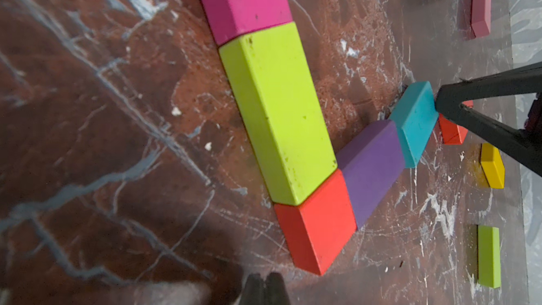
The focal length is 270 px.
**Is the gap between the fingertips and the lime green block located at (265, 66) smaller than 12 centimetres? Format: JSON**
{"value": true}

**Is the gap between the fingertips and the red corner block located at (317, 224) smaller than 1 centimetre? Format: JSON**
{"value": false}

